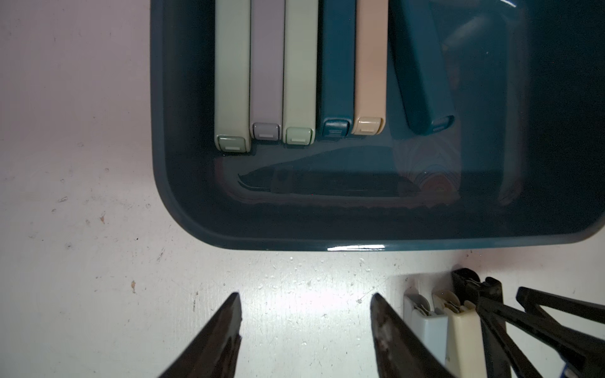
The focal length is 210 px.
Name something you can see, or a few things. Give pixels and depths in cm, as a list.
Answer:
- slanted teal case (422, 71): 18.9 cm

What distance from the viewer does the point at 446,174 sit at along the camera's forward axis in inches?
8.79

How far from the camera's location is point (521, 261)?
240 millimetres

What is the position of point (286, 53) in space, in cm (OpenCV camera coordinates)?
(-1.3, -10.3, 17.6)

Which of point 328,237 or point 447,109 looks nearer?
point 328,237

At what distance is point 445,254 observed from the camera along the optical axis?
22.9cm

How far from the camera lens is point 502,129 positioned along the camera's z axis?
23.0cm

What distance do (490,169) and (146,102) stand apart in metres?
0.351

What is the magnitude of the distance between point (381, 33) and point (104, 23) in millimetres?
241

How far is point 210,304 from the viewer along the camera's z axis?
0.200m

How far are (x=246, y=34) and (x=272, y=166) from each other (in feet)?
0.343

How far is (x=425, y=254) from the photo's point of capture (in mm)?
226

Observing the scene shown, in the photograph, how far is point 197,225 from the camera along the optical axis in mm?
129

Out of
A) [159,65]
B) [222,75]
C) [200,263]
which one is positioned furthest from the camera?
[200,263]

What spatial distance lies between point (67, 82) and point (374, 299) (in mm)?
281

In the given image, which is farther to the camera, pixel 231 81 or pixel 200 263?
pixel 200 263

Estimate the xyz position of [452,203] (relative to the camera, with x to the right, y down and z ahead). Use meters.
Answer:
(0.160, 0.018, 0.226)

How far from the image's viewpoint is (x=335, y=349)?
0.216 meters
